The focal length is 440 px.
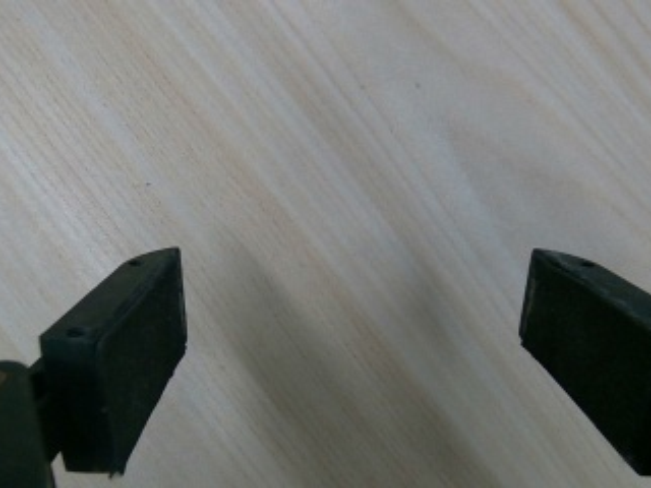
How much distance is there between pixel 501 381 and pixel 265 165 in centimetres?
9.1

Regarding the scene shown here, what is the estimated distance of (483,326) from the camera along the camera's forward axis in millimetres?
127

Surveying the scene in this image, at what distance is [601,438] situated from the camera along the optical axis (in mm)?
129

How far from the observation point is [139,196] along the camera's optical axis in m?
0.121

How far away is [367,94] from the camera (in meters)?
0.127

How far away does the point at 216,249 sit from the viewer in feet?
0.400

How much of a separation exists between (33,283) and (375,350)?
9.6cm

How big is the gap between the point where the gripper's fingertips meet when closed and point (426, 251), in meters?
0.027

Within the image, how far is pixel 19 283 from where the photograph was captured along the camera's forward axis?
11.8cm

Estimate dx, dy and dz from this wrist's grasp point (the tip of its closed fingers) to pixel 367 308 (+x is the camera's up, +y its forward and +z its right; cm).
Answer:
(-1.2, 1.2, 0.6)

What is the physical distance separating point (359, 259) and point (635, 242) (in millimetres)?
82

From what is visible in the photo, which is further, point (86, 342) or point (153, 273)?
point (153, 273)

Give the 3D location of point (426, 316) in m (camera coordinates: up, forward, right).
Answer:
(-0.020, 0.126, 0.028)

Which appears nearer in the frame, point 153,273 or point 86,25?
point 153,273

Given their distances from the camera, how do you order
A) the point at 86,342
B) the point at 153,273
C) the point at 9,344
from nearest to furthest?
the point at 86,342 → the point at 153,273 → the point at 9,344

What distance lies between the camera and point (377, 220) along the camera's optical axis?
0.412 feet

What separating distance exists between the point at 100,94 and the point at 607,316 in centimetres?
13.0

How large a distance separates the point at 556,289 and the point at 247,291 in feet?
0.248

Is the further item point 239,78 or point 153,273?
point 239,78

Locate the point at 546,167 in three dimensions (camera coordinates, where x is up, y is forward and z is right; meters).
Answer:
(0.022, 0.130, 0.064)

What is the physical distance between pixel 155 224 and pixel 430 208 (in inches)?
3.04

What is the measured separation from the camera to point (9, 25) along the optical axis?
0.119 meters

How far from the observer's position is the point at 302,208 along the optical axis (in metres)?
0.124

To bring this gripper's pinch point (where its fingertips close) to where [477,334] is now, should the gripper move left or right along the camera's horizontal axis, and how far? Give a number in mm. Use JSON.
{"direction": "right", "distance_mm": 37}

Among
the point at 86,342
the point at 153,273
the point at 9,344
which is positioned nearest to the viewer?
the point at 86,342

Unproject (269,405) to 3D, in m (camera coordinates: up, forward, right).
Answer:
(-0.045, 0.122, -0.015)

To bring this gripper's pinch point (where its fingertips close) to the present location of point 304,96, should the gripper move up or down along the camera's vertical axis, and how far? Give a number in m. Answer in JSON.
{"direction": "up", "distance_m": 0.048}
